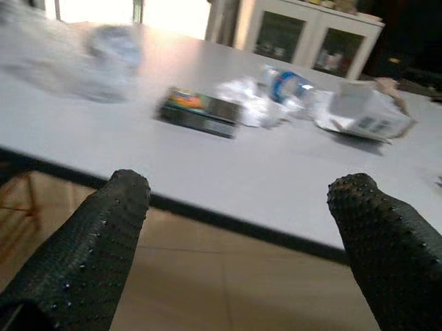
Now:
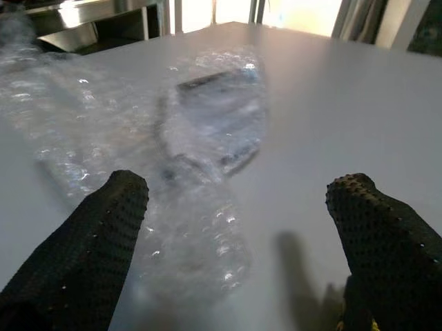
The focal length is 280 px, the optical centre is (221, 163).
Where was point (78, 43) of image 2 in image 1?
out of view
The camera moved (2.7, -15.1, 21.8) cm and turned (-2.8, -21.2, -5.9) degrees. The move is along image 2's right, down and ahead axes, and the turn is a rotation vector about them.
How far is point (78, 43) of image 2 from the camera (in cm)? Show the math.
Same point in image 1: out of view, so can't triangulate
Depth ≈ 89.9 cm
